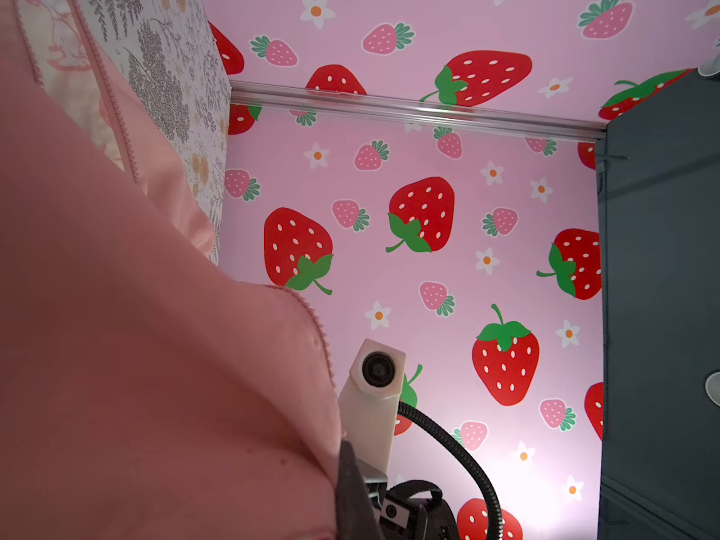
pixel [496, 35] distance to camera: 59.7 cm.
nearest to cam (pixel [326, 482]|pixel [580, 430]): Pixel [326, 482].
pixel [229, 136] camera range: 71.7 cm.
